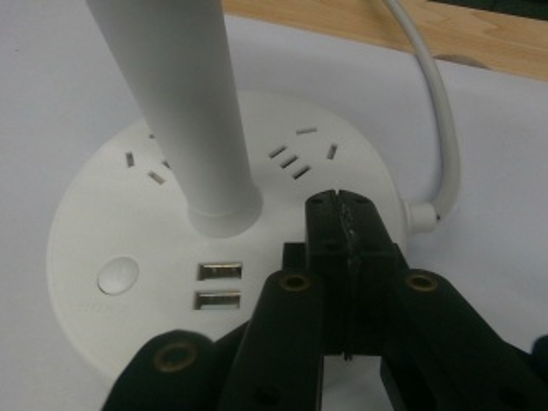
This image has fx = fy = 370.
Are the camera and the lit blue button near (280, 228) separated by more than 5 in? This image doesn't seem to have a lit blue button in it.
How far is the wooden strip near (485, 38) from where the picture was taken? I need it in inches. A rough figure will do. The wooden strip near (485, 38) sits about 10 in away.
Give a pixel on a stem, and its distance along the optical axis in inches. (177, 103), 3 in
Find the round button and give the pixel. (119, 276)
